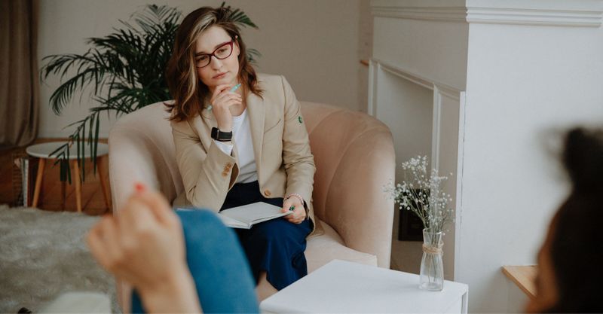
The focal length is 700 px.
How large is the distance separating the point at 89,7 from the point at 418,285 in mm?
5247

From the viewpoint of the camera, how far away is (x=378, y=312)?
64.2 inches

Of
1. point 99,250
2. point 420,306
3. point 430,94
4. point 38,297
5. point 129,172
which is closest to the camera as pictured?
point 99,250

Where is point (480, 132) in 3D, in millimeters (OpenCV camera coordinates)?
(586, -79, 2303)

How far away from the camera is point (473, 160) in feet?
7.61

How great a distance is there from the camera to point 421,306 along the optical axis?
1665mm

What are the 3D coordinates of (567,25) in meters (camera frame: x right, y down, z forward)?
(0.84, -0.42, 2.22)

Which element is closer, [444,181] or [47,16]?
[444,181]

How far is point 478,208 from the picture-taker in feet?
7.71

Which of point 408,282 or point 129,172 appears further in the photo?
point 129,172

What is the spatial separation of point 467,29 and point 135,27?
4510 millimetres

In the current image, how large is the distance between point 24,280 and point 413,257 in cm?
170

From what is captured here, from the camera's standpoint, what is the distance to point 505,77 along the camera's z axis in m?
2.27

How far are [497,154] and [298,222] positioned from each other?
69 cm

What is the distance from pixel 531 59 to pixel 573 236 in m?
1.68

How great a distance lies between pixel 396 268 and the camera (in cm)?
312

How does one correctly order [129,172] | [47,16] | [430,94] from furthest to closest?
[47,16] > [430,94] > [129,172]

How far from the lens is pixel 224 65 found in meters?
2.35

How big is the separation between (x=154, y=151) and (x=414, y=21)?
47.3 inches

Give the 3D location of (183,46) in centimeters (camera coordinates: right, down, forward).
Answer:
(-39, -37, 234)

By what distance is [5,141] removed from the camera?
19.4ft

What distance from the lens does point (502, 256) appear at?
2.39 m
